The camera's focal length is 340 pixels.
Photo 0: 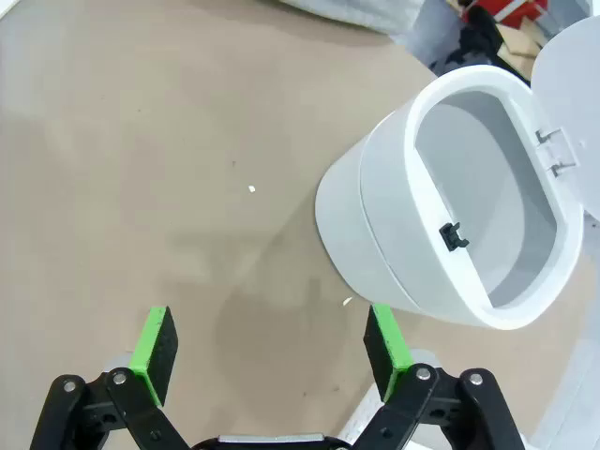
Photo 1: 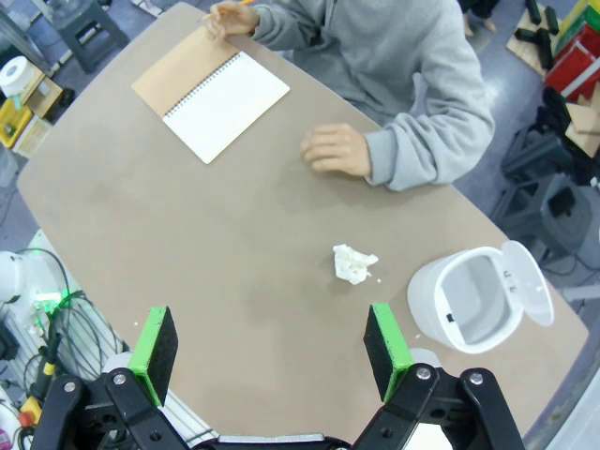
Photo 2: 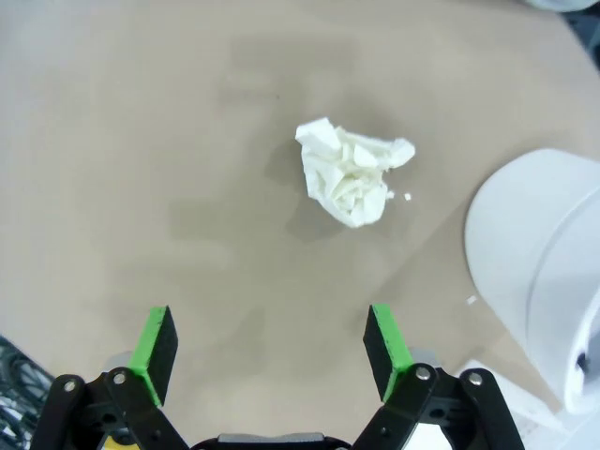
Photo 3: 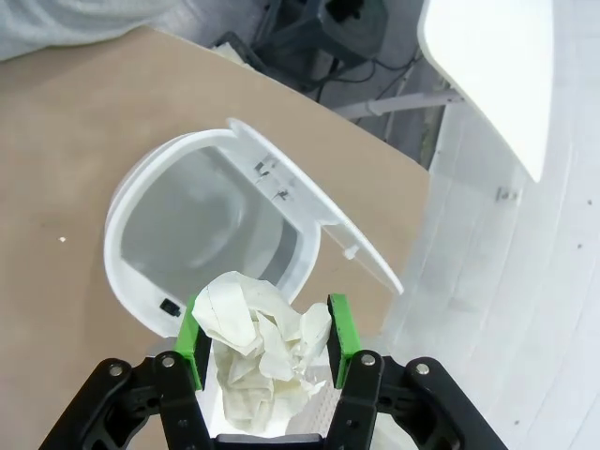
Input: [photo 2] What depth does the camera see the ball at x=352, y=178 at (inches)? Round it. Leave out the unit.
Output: 8
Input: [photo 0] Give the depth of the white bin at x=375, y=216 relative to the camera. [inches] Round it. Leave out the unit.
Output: 7
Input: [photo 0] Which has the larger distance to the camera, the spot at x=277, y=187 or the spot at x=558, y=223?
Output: spot at x=277, y=187
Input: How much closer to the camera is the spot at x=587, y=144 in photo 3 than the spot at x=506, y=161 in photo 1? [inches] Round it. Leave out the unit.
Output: 16
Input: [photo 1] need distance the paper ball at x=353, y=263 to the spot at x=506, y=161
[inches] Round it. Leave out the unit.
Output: 54
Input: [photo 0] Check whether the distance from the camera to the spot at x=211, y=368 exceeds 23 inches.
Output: No.
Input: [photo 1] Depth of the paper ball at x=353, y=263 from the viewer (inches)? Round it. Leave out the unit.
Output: 21
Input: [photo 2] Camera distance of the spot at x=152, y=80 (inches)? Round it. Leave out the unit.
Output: 8
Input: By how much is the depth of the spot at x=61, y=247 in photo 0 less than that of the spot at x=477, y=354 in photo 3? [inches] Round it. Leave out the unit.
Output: 43
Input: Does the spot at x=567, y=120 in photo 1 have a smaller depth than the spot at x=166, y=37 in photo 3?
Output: No.
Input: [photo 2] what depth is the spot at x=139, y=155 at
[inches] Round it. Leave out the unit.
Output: 8
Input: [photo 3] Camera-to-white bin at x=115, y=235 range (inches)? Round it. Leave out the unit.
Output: 7
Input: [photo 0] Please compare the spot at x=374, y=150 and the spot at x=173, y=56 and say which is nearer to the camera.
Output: spot at x=374, y=150
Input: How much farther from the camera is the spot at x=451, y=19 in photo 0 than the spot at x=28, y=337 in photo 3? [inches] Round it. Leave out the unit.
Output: 49
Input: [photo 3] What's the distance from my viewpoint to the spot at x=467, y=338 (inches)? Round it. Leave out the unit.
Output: 54
